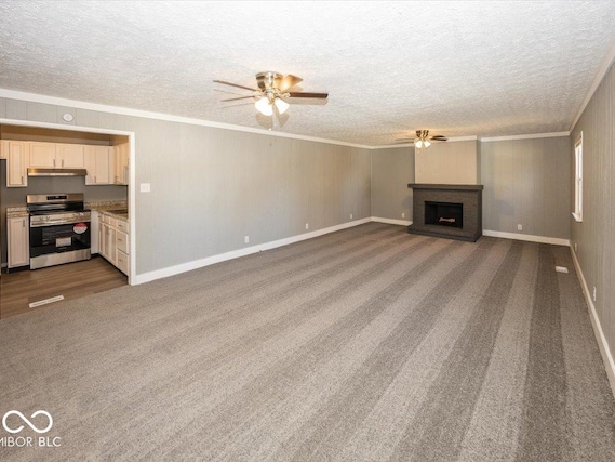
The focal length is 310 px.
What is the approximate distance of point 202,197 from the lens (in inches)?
211

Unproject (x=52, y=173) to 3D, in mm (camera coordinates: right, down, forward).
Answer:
(-4361, -982, 5460)

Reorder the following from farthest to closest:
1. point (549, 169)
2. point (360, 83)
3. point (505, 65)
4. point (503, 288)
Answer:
1. point (549, 169)
2. point (503, 288)
3. point (360, 83)
4. point (505, 65)

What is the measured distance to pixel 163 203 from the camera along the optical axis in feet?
16.0

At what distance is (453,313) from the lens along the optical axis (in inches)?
129

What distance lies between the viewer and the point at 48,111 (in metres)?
3.70

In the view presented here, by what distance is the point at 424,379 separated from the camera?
223 centimetres

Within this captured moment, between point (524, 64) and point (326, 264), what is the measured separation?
12.3ft

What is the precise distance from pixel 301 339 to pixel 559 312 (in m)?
2.83

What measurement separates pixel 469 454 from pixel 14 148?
7.15 m

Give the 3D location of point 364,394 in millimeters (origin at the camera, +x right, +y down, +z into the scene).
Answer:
(400, 1132, 2100)

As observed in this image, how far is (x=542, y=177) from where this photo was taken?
6483mm

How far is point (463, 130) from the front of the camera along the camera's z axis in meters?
6.13

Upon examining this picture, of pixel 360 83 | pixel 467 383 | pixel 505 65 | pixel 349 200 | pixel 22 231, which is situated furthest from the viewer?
pixel 349 200

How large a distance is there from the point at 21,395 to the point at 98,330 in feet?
3.15

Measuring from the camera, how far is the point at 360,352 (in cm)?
262

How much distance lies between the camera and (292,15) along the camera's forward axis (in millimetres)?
1876

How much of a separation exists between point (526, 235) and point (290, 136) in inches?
231

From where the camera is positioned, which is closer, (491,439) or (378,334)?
(491,439)

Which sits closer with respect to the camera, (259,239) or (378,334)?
(378,334)

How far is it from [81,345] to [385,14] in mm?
3632

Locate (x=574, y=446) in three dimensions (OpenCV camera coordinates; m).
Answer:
(1.46, 1.18, 1.60)

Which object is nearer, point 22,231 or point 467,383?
point 467,383
